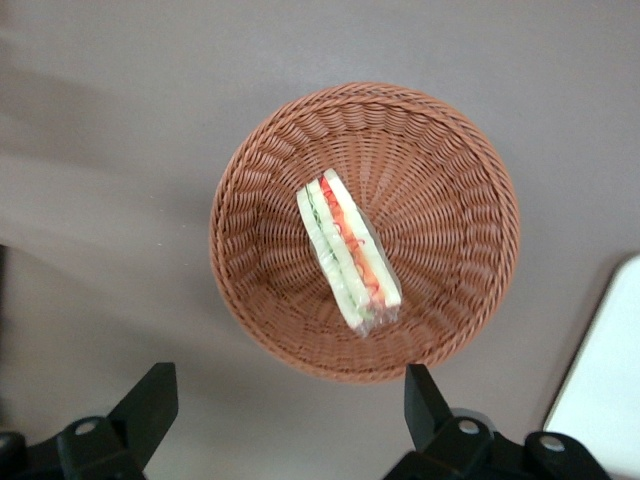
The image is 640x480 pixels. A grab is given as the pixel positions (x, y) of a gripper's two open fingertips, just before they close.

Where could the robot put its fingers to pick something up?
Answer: [[317, 293], [404, 257]]

